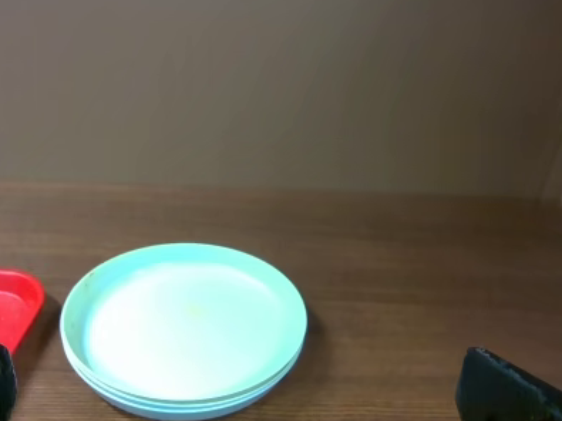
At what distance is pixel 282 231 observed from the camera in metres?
0.530

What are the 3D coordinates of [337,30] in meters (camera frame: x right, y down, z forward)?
(0.067, -0.216, 0.557)

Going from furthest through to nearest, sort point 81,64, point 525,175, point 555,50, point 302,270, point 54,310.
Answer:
point 525,175, point 555,50, point 81,64, point 302,270, point 54,310

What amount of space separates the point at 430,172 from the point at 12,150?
1.844ft

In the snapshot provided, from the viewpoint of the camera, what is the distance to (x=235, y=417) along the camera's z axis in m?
0.300

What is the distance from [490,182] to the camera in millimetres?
681

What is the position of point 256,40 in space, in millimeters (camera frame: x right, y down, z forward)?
(-30, -204, 548)

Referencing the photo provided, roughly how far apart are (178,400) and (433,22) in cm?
51.3

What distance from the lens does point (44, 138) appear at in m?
0.562

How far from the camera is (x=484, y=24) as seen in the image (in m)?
0.580

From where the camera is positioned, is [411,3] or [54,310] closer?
[54,310]

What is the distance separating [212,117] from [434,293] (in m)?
0.330

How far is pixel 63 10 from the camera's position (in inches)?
19.68

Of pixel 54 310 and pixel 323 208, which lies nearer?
pixel 54 310

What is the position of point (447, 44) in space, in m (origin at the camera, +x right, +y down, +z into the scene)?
(0.204, -0.205, 0.585)

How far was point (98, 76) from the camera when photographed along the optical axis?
538mm

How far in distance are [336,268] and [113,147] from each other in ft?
1.063

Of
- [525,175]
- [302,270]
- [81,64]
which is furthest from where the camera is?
[525,175]

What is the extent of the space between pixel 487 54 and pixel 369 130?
0.170 meters

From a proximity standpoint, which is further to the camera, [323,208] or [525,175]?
[525,175]

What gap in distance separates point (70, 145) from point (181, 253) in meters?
0.266

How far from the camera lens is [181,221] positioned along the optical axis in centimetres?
52.5

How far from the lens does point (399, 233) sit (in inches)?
21.81
